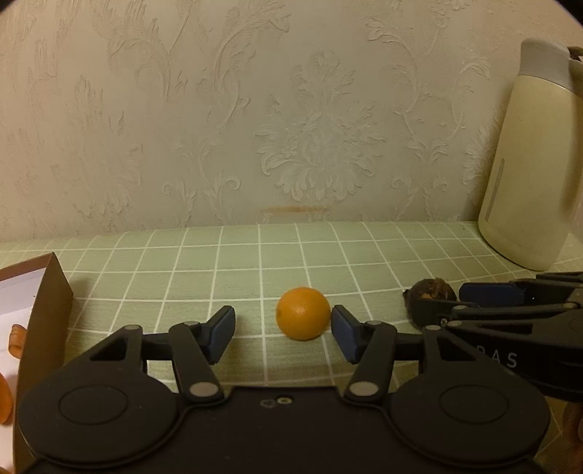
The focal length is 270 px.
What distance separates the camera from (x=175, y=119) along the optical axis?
238mm

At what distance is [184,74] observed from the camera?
21.5cm

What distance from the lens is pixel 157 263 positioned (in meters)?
0.226

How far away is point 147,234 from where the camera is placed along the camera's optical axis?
10.37 inches

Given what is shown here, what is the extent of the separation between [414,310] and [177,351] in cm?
15.2

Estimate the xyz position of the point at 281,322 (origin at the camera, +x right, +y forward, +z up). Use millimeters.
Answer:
(-3, 158, -46)

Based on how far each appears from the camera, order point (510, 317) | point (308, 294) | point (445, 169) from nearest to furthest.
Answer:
point (510, 317) → point (308, 294) → point (445, 169)

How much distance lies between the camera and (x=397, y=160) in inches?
11.26

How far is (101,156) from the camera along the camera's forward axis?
0.796 ft

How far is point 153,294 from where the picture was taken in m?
0.193

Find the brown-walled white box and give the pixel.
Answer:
[50,291]

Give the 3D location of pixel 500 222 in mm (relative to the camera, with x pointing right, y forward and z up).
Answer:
(247, 241, 27)

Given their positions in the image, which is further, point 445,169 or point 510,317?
point 445,169

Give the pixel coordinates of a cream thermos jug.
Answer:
(532, 164)

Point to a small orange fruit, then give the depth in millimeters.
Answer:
(303, 313), 153 millimeters

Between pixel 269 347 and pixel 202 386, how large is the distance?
0.340ft

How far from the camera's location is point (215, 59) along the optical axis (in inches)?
8.31

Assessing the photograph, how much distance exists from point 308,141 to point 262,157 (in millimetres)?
51

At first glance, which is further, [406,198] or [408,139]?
[406,198]

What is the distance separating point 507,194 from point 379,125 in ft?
0.550
